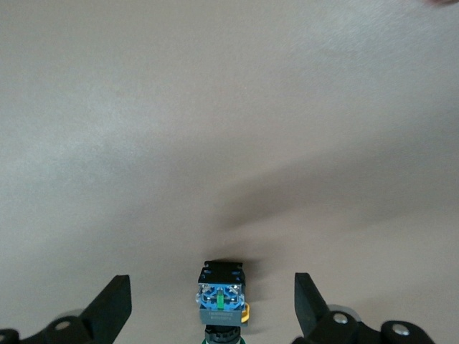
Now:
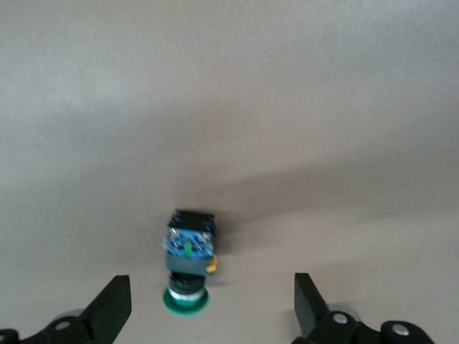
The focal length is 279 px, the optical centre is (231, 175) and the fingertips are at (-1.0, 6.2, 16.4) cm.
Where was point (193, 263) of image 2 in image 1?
[227, 314]
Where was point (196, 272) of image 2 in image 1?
[230, 324]
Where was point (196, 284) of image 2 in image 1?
[232, 337]
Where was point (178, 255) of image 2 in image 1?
[212, 308]
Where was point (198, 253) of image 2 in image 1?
[230, 304]
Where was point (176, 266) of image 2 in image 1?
[210, 319]
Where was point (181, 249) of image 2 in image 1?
[214, 302]
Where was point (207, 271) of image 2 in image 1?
[242, 321]
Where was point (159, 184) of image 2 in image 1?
[186, 238]
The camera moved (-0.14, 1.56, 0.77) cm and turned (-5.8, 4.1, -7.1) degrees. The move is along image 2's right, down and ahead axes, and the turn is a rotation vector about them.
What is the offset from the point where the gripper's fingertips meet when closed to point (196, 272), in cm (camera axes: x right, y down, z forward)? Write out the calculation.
Match in image 1: (230, 324)
Lens distortion: small
Corrected for the turn = (230, 324) rotated by (5.8, -4.1, 7.1) degrees = (195, 288)
Parallax in y = 288 - 272 = 16 px
Pixels from centre = 288 - 175 = 113 px
Depth = (focal length * move down - pixels from centre * move ahead) / parallax = (279 * 1.56 - 113 * 0.77) / 16 = (435.24 - 87.01) / 16 = 348.23 / 16 = 21.8 cm
Right of the camera = (x - centre x) * depth / focal length = (196 - 231) * 21.8 / 279 = -2.7 cm
Down from the camera = (y - centre y) * depth / focal length = (272 - 175) * 21.8 / 279 = 7.6 cm
From the fingertips = (right, down, depth) - fingertips = (-2.7, 7.6, 21.8) - (-1.0, 6.2, 16.4) = (-1.7, 1.4, 5.4) cm
If I closed now, would that point be between the fingertips? no
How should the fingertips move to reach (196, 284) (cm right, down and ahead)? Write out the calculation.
Match in image 1: (232, 337)
Lens distortion: small
Corrected for the turn = (232, 337) rotated by (5.8, -4.1, 7.1) degrees = (195, 300)
Parallax in y = 300 - 284 = 16 px
Pixels from centre = 300 - 175 = 125 px
Depth = (focal length * move down - pixels from centre * move ahead) / parallax = (279 * 1.56 - 125 * 0.77) / 16 = (435.24 - 96.25) / 16 = 338.99 / 16 = 21.2 cm
Right of the camera = (x - centre x) * depth / focal length = (196 - 231) * 21.2 / 279 = -2.7 cm
Down from the camera = (y - centre y) * depth / focal length = (284 - 175) * 21.2 / 279 = 8.3 cm
From the fingertips = (right, down, depth) - fingertips = (-2.7, 8.3, 21.2) - (-1.0, 6.2, 16.4) = (-1.7, 2.1, 4.8) cm
If I closed now, would that point be between the fingertips? no
